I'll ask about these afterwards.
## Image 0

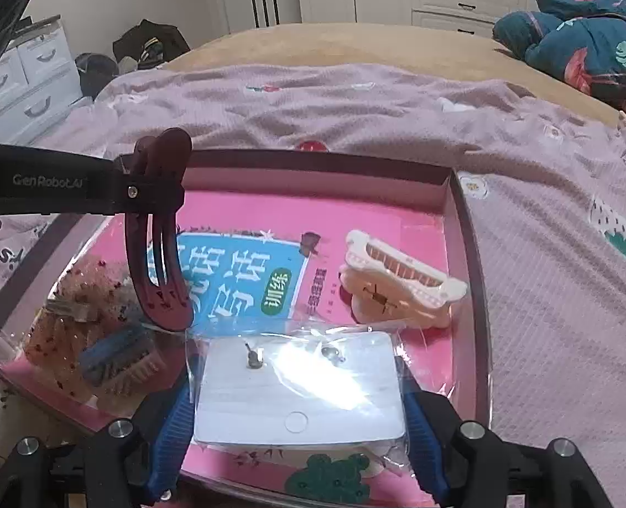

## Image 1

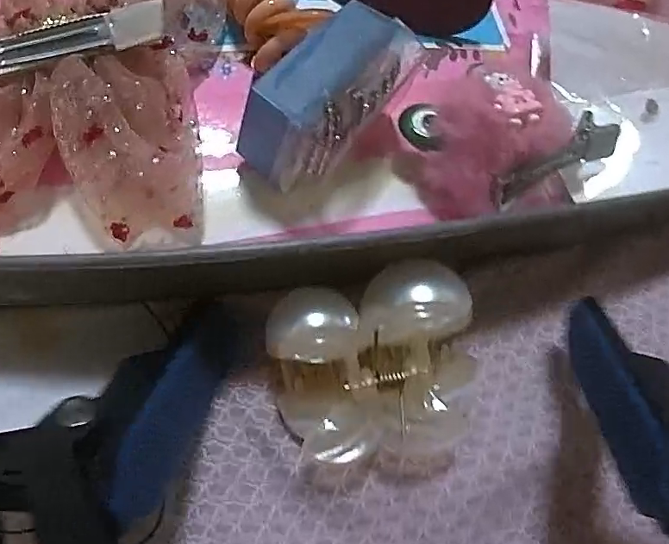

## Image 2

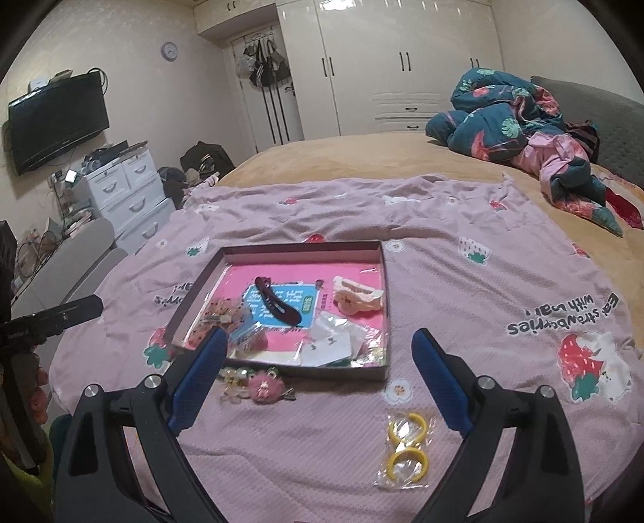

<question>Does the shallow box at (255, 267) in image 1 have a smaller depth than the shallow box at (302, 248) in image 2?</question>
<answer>Yep</answer>
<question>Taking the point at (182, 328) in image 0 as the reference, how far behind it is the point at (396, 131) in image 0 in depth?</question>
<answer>6 inches</answer>
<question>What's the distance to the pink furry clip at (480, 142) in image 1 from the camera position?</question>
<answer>5 inches</answer>
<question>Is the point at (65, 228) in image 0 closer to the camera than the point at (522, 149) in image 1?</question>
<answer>Nope</answer>
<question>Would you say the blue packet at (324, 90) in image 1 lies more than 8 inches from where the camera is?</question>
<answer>Nope</answer>
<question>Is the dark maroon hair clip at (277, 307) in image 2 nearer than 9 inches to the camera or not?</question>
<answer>Nope</answer>
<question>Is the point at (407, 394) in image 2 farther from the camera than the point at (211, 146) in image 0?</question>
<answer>Nope</answer>
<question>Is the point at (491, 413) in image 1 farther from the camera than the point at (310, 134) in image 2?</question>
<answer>Nope</answer>
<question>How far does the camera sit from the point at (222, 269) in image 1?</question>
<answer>4 inches</answer>
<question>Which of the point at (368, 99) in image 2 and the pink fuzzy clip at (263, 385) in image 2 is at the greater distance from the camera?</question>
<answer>The point at (368, 99) in image 2</answer>
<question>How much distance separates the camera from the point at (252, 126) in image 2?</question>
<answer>118 inches</answer>
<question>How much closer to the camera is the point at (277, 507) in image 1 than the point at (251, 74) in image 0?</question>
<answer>17 inches</answer>
